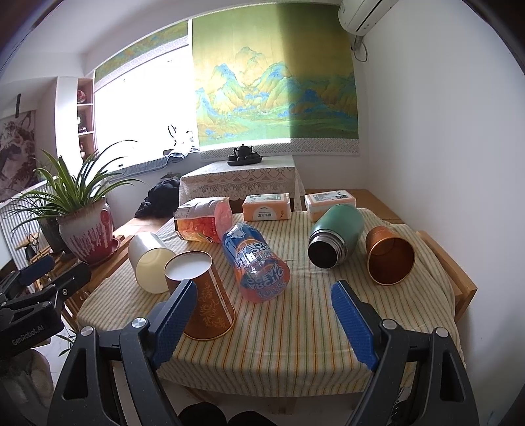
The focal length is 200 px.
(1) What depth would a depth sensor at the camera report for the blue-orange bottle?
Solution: around 22.8 cm
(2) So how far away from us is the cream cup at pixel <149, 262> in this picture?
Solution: around 25.0 cm
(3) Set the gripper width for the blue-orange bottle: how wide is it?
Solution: around 5.6 cm
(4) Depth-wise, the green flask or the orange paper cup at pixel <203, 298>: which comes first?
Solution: the orange paper cup
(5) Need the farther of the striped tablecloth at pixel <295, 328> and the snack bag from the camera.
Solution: the snack bag
